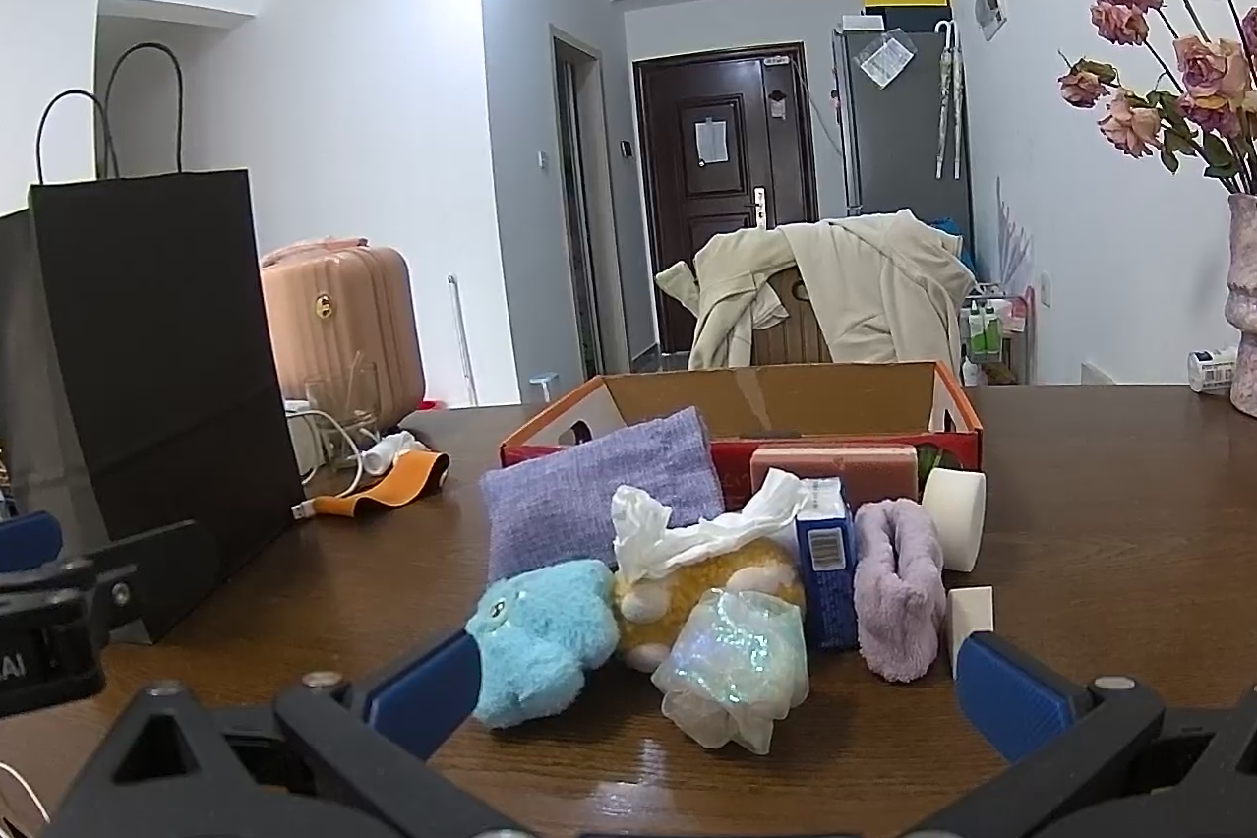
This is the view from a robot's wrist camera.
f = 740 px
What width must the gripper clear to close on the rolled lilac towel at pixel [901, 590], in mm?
42 mm
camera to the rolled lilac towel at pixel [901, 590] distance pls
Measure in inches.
12.4 in
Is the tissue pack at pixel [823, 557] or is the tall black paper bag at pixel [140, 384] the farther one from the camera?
The tall black paper bag
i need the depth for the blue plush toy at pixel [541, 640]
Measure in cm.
32.3 cm
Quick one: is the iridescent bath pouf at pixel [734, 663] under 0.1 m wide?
Yes
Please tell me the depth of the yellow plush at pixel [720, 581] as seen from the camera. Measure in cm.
34.2 cm
